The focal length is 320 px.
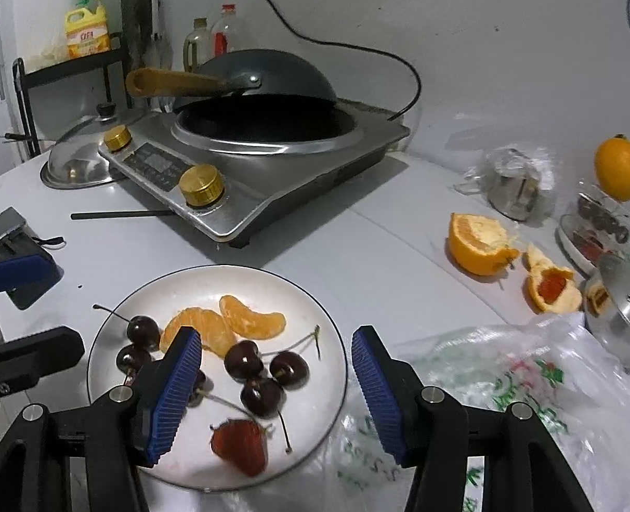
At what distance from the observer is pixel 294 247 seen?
1.156 ft

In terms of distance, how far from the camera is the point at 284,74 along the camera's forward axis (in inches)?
17.11

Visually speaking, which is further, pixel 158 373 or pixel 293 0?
pixel 293 0

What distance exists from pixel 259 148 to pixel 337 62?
39.2 cm

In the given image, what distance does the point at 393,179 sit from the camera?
20.14 inches

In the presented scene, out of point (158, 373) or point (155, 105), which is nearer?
point (158, 373)

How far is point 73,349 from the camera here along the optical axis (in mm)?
93

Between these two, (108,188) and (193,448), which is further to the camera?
(108,188)

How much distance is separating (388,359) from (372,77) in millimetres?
618

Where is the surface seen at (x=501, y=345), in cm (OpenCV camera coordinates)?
(13.5, 6.4, 19.5)

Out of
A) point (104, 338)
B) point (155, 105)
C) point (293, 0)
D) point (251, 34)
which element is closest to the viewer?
point (104, 338)

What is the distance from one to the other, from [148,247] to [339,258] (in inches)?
8.40

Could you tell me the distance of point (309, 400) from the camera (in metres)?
0.207

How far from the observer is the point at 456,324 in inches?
11.39

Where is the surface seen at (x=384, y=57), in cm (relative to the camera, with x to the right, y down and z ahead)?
(14.8, -38.4, 53.1)

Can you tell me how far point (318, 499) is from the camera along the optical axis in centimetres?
15.8

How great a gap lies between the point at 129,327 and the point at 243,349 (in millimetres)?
91

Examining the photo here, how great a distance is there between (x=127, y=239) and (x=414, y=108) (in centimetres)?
55.1

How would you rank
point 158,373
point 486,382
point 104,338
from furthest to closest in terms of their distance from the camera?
1. point 486,382
2. point 104,338
3. point 158,373

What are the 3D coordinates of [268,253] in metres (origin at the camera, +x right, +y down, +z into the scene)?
(-0.049, -0.002, 0.339)

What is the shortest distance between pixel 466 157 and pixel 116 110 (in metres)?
0.698

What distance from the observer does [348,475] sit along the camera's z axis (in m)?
0.170

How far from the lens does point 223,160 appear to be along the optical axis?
326 millimetres
